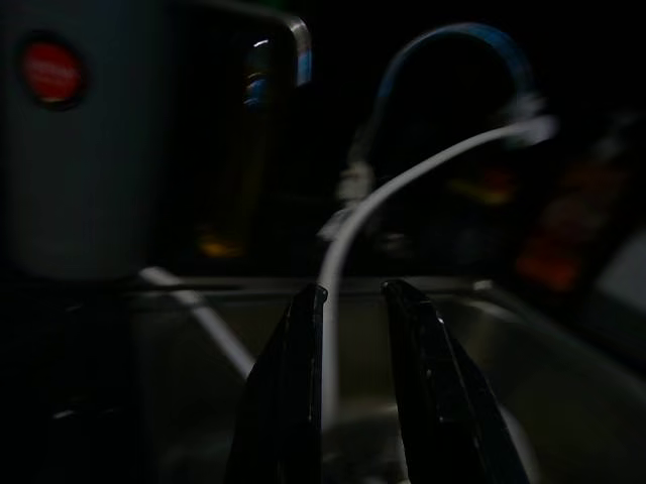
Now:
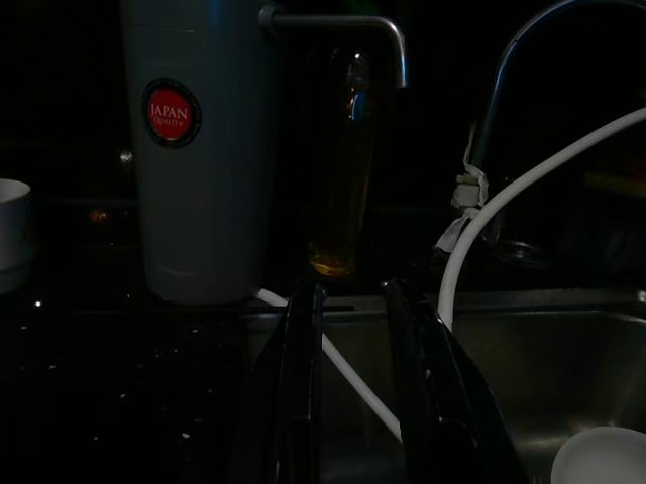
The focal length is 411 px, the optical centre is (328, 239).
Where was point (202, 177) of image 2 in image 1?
[87, 146]
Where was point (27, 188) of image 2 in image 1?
out of view
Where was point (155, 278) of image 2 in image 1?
[21, 251]
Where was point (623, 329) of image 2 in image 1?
[466, 312]
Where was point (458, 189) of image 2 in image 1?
[341, 183]
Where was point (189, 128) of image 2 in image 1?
[74, 91]
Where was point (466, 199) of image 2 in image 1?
[349, 192]
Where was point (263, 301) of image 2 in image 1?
[145, 280]
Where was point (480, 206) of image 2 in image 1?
[361, 199]
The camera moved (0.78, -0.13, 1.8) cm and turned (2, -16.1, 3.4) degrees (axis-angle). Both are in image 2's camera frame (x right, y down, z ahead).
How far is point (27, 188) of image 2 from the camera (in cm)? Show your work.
Same point in image 1: out of view, so can't triangulate
Depth by eye ≈ 34.2 cm
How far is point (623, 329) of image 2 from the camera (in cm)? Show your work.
Same point in image 1: (466, 312)
Lens distortion: small
Corrected for the turn = (466, 312) rotated by (-2, 16.1, -3.4) degrees = (619, 326)
Parallax in x = 619 − 623 = -4 px, too small to triangulate
Depth by eye ≈ 48.9 cm
